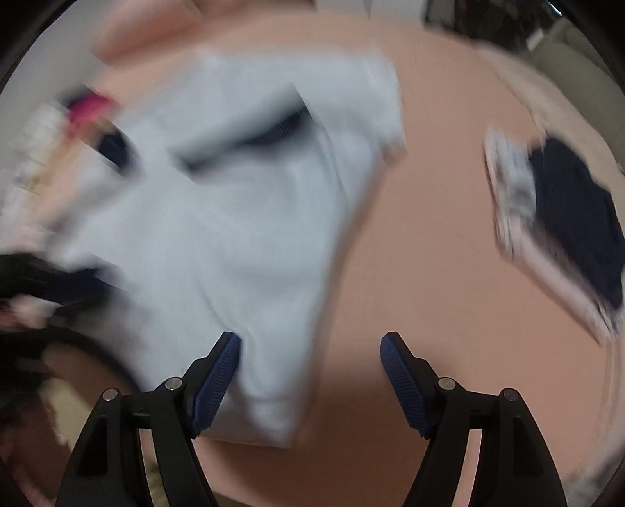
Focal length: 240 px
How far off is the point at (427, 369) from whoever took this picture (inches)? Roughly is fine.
3 in
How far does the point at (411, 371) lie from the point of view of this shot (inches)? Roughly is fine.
3 in
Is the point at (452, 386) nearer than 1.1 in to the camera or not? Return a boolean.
false
